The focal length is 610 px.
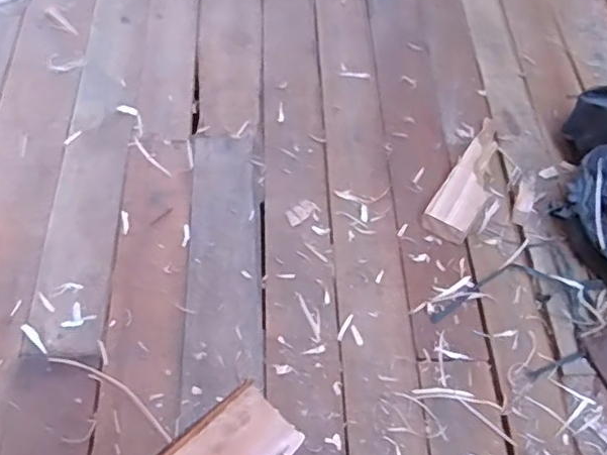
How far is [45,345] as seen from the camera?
688 millimetres

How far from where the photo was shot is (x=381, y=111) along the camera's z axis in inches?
36.95

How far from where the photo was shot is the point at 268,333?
709 mm

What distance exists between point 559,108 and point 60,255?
75.3 centimetres

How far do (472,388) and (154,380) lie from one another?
0.361 m

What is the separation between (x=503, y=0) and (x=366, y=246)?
0.582 metres

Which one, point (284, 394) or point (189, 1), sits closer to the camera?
point (284, 394)

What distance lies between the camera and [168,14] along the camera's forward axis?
1.054m

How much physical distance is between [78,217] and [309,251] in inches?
12.02

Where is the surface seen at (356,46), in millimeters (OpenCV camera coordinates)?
(84, -287, 1027)

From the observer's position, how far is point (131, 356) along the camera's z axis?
68.8 centimetres

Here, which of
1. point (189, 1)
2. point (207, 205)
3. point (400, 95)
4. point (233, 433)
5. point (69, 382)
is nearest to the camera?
point (233, 433)

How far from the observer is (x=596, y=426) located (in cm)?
66.1

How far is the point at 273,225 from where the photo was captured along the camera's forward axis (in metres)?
0.809

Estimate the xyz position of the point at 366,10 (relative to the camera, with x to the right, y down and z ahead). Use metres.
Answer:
(0.104, -0.361, 1.079)

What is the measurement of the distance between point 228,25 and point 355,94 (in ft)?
0.832

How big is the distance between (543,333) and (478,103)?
0.395 meters

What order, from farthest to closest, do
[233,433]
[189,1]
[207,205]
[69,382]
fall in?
[189,1]
[207,205]
[69,382]
[233,433]

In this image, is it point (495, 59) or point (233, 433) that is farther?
point (495, 59)

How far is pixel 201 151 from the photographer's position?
2.893 feet

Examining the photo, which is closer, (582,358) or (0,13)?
(582,358)

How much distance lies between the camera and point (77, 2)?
1060mm

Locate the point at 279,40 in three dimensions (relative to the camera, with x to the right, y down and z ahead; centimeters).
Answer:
(-4.0, -29.8, 102.7)
